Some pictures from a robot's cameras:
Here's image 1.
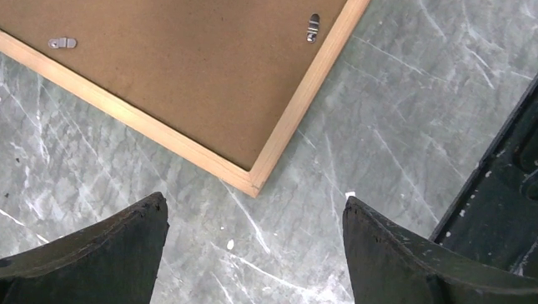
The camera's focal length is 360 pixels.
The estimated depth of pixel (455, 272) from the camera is 7 cm.
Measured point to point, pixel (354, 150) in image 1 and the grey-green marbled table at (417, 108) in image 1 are 6 cm apart.
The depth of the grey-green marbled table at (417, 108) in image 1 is 29 cm.
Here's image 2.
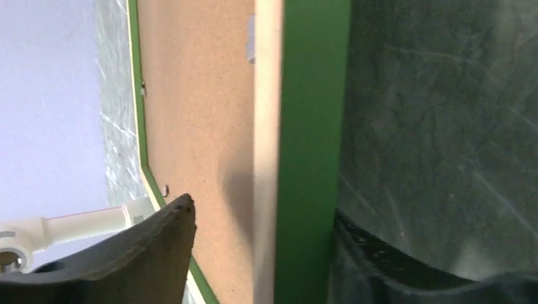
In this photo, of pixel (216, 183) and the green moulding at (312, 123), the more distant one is pixel (216, 183).
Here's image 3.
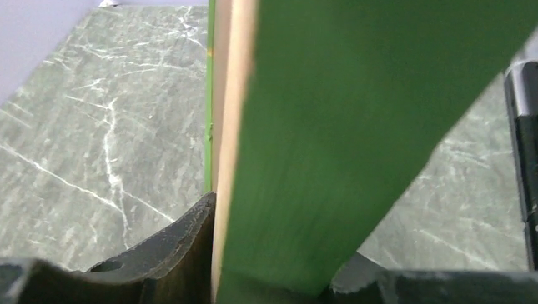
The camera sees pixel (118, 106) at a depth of 51 cm.
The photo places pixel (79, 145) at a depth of 48 cm.
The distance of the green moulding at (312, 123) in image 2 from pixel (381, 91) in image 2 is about 7 cm.
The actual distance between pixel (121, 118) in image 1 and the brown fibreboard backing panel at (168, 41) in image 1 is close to 7 cm.
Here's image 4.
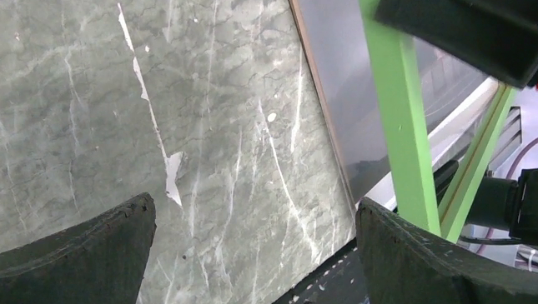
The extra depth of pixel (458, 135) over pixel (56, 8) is 31 cm.
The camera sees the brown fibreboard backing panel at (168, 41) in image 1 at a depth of 30 cm.
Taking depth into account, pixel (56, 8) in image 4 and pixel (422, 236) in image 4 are 18 cm apart.
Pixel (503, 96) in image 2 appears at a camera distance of 12 cm.
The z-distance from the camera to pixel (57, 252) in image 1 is 8 cm.
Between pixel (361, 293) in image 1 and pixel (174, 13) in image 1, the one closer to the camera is pixel (361, 293) in image 1.
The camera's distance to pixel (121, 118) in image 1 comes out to 30 cm.
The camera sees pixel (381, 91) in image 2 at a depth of 15 cm.
